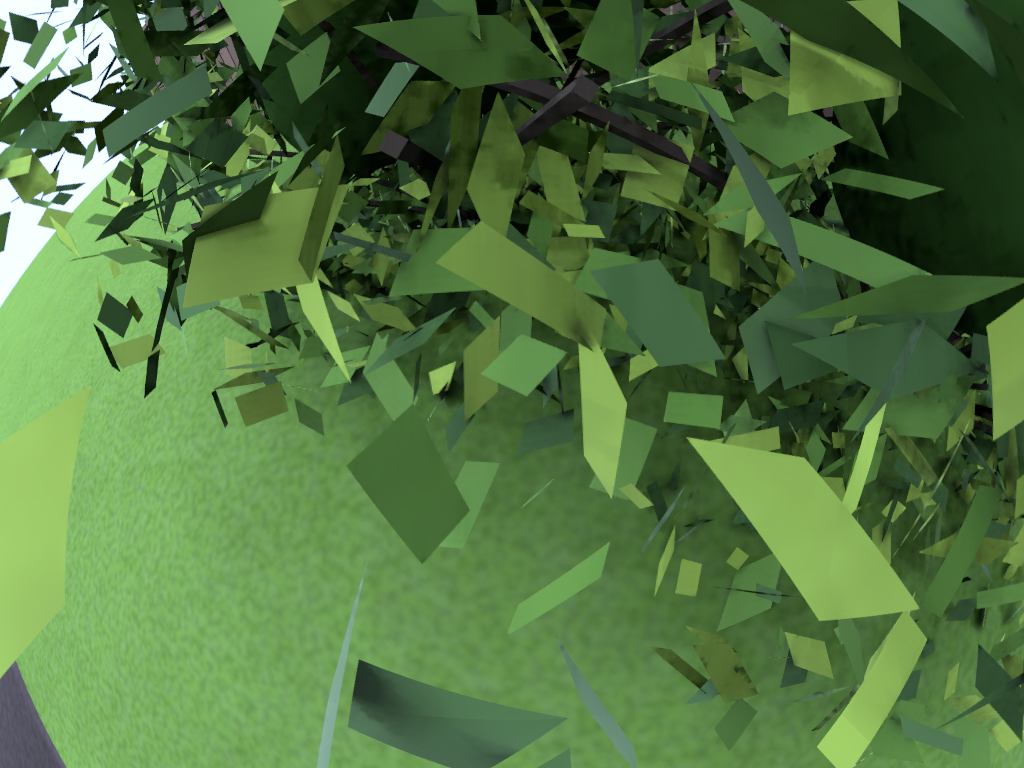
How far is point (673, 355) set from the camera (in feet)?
1.237

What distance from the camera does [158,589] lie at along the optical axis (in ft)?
2.859

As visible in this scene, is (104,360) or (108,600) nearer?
(108,600)

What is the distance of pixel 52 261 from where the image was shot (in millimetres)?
3307

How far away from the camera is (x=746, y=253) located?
42.2cm

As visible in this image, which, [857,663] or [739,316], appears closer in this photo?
[857,663]

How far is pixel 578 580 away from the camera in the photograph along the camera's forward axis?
0.239m

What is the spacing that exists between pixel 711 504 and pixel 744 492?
2.386 feet

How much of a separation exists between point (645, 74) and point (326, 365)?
110.5cm

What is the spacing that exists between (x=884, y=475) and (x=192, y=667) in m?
1.861

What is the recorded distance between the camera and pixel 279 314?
4.152ft

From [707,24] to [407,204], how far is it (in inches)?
33.52

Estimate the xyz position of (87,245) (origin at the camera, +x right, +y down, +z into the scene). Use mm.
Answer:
(-4661, -1521, 2852)

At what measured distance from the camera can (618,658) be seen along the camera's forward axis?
2.276 feet

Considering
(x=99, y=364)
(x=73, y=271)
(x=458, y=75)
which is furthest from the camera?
(x=73, y=271)

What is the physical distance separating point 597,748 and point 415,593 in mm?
500

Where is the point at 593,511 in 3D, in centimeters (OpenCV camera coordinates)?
(17.2, 26.9, 86.3)

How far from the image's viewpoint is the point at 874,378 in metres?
0.248

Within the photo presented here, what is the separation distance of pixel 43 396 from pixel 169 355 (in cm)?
161.9

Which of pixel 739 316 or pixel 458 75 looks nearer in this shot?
pixel 458 75

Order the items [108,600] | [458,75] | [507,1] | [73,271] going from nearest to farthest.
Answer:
[458,75] < [507,1] < [108,600] < [73,271]

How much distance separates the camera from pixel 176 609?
83.6 cm

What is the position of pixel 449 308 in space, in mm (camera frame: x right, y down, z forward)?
(-105, -127, 709)
